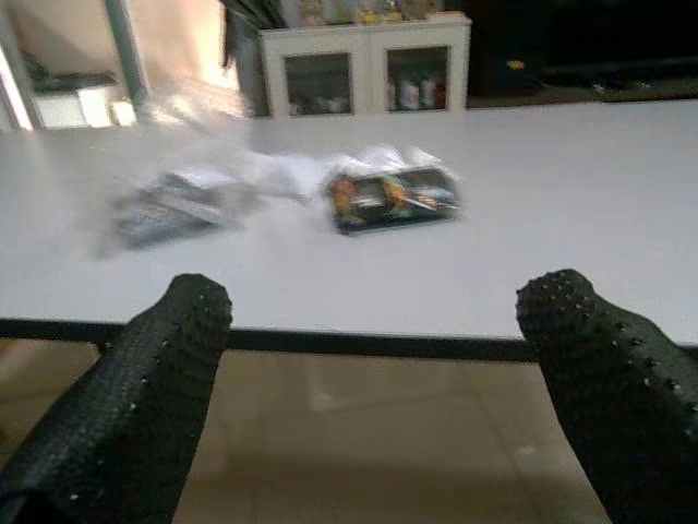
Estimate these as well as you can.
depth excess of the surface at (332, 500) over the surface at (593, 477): 744 millimetres
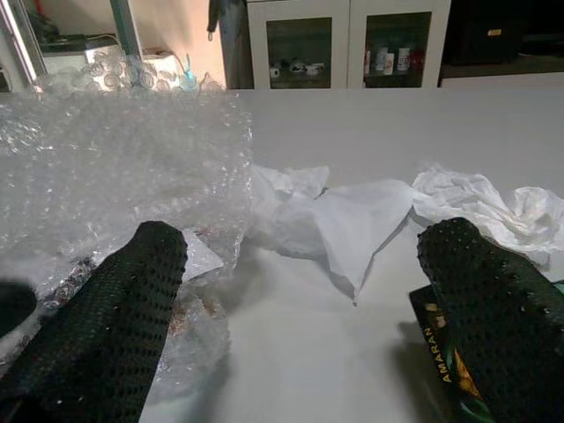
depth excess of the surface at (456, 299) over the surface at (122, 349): 20 millimetres
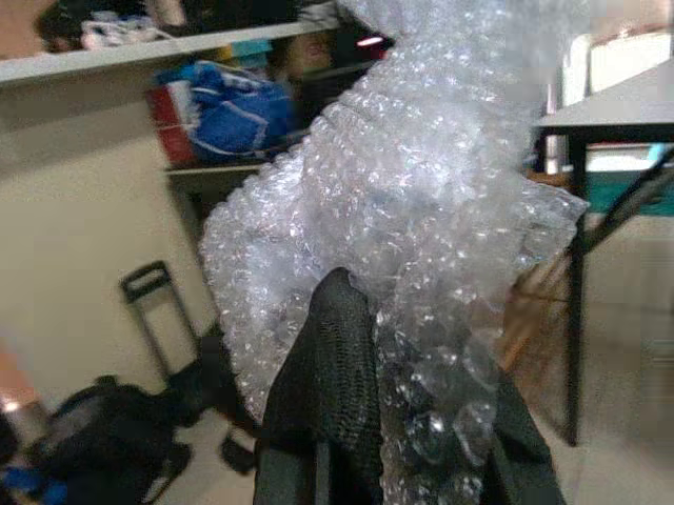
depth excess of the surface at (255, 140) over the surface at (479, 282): 907 millimetres
